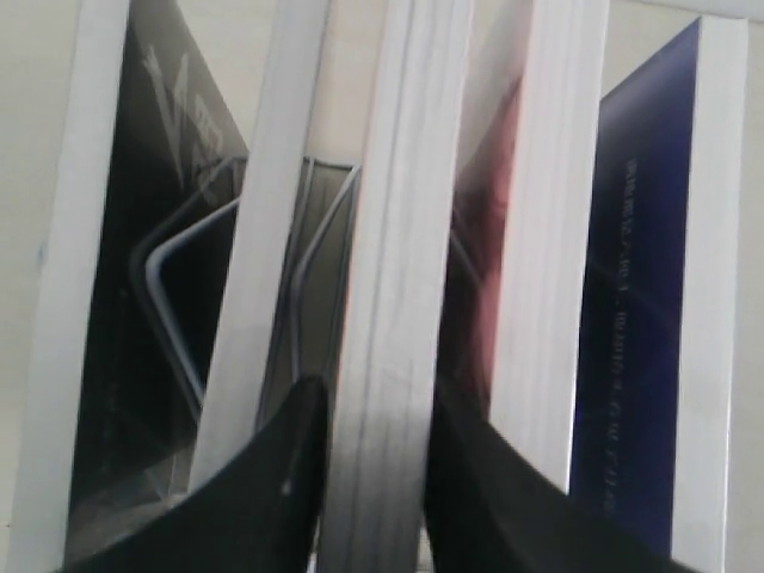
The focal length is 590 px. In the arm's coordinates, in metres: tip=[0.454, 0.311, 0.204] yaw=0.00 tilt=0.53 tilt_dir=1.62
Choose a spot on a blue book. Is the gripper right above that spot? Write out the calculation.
Blue book: pixel (624, 426)
Spot straight below the gripper: (377, 417)
Offset right in the picture ≈ 0.058 m
Offset up in the picture ≈ -0.002 m
Picture right, in the arm's axes = (cos(yaw), sin(yaw)) = (cos(0.00), sin(0.00)) = (1.000, 0.000)
Picture up, in the arm's axes = (-sin(yaw), cos(yaw)) = (0.000, 1.000)
Move = offset right × picture right + offset up × picture up = 0.058 × (1.000, 0.000) + (-0.002) × (0.000, 1.000) = (0.058, -0.002) m
New position = tip + move = (0.454, 0.311) + (0.058, -0.002) = (0.512, 0.309) m
Length of the move = √(0.058² + (-0.002)²) = 0.058 m
Lined up (within 0.02 m)? 0.058 ≥ 0.02, so no
